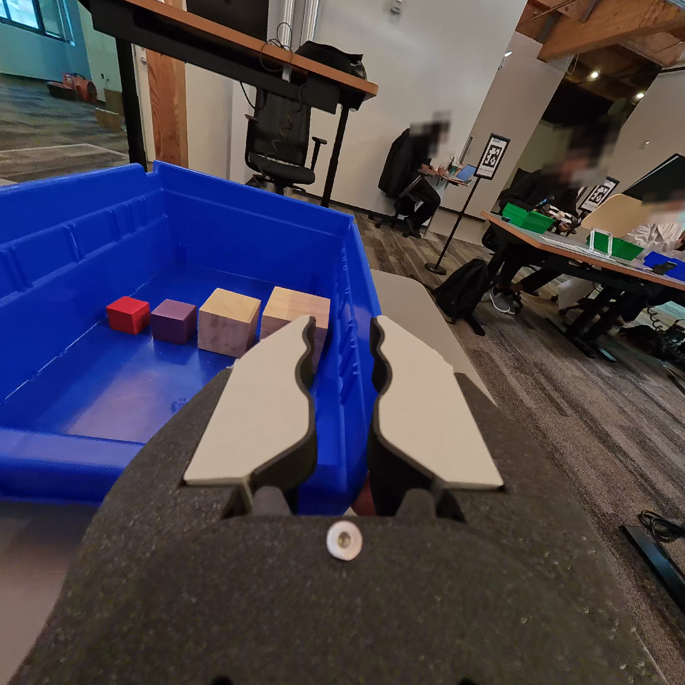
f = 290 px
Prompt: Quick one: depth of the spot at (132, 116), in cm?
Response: 144.4 centimeters

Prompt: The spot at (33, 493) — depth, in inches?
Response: 4.4 inches

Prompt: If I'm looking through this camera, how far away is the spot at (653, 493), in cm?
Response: 129.3 centimeters

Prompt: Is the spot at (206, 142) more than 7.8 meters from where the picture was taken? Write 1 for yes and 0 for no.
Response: 0

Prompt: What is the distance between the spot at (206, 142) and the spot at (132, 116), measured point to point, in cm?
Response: 216.6 centimeters

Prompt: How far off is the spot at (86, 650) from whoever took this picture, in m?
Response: 0.038 meters

